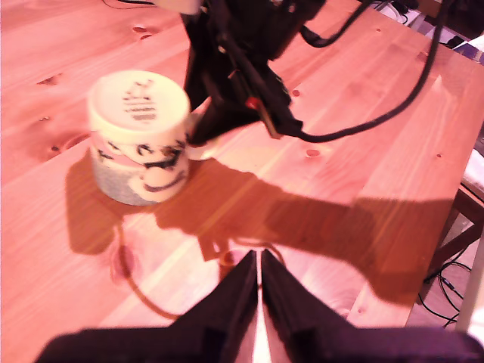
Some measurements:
* **the cup max extent:** 108 mm
